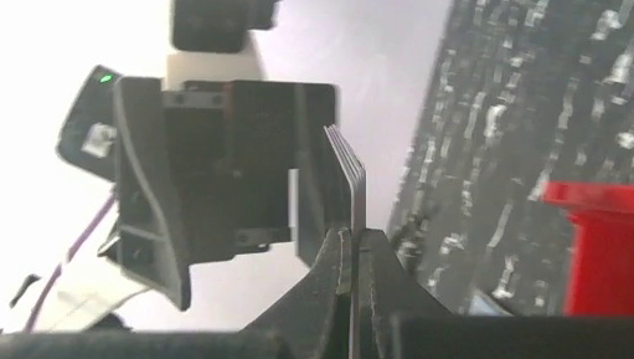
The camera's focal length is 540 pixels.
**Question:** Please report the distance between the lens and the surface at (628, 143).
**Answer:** 30 cm

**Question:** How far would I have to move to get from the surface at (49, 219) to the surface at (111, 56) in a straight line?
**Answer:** 30 cm

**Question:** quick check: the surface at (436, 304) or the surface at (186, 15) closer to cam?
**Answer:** the surface at (436, 304)

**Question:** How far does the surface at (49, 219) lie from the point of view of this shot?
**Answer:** 91 cm

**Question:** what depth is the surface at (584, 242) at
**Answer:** 26 cm

